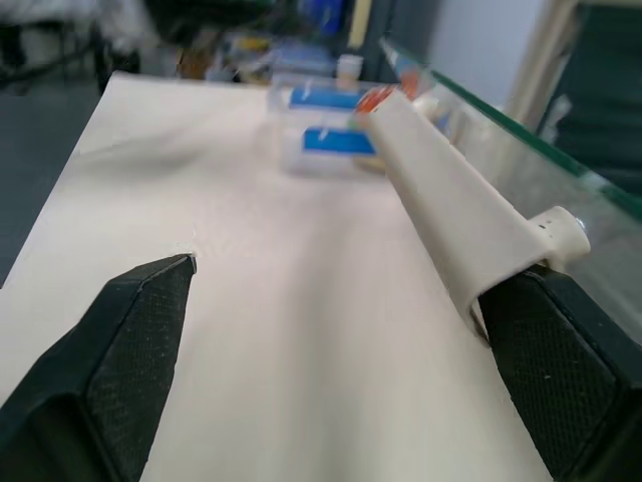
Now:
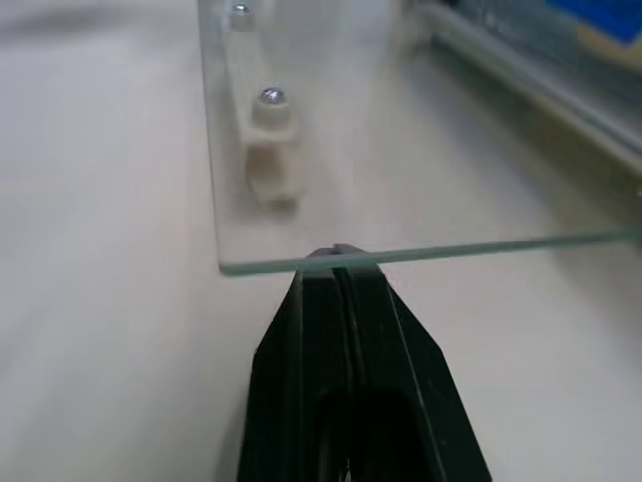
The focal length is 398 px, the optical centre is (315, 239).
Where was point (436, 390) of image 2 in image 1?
on the gripper
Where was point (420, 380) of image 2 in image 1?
on the gripper
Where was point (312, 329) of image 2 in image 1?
on the gripper
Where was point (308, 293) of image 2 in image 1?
on the gripper
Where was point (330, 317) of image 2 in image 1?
on the gripper
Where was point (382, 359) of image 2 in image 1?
on the gripper
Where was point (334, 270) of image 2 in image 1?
on the gripper
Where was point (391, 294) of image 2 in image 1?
on the gripper
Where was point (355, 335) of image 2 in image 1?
on the gripper
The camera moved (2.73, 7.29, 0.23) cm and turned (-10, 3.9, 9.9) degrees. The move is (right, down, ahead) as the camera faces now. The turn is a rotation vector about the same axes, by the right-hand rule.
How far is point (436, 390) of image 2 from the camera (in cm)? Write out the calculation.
Same point in image 1: it moves with the camera, so can't triangulate
Depth by eye ≈ 5.9 cm
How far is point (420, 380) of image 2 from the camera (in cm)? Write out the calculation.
Same point in image 1: it moves with the camera, so can't triangulate
Depth by eye ≈ 5.9 cm
